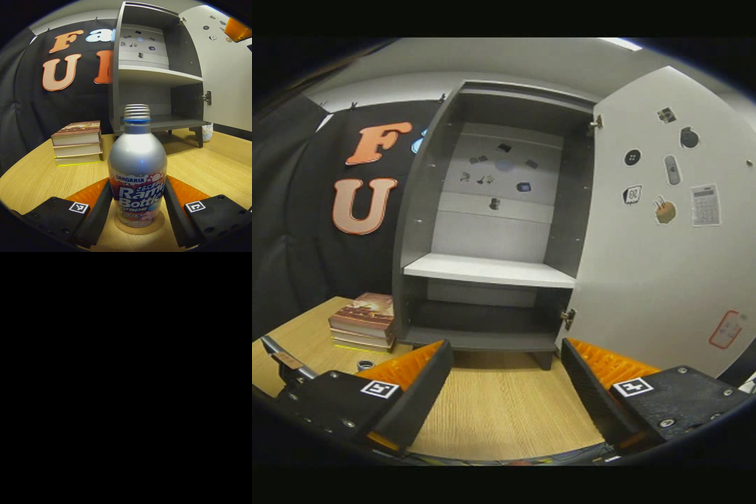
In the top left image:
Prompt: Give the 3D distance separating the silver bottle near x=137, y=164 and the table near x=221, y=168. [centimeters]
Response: It comes to 35.2 cm.

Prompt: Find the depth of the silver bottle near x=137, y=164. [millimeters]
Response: 87 mm or so.

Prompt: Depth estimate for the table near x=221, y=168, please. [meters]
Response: The depth is 0.236 m.

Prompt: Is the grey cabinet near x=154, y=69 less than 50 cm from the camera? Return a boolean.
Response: True

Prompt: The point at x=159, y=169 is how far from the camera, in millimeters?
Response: Somewhere near 90 mm.

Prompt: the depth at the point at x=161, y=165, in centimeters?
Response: 9.2 cm, roughly.

